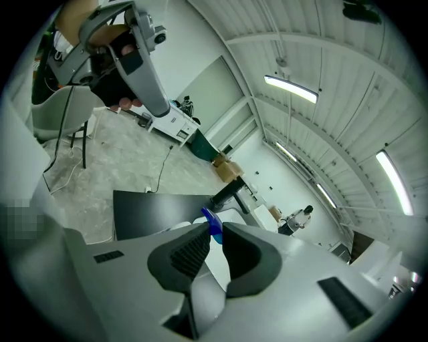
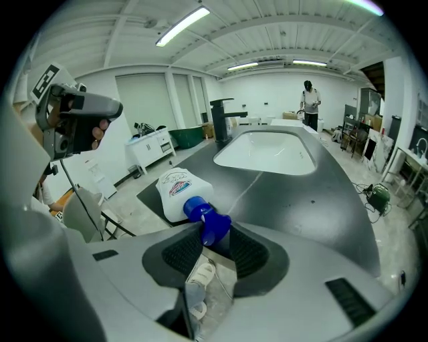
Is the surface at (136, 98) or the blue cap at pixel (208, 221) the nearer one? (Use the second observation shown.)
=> The blue cap at pixel (208, 221)
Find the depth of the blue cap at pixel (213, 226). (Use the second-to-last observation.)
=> About 0.11 m
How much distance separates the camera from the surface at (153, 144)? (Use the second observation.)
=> About 2.20 m
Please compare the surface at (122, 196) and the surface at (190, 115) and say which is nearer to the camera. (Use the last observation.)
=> The surface at (122, 196)
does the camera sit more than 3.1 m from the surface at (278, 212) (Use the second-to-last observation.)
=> Yes
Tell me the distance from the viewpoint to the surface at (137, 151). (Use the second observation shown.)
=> About 1.91 m
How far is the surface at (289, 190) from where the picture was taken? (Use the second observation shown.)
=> About 0.15 m
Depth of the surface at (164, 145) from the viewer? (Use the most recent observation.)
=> About 2.47 m
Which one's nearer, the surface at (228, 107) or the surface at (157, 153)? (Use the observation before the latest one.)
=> The surface at (157, 153)
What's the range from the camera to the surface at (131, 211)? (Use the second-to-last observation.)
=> About 0.19 m
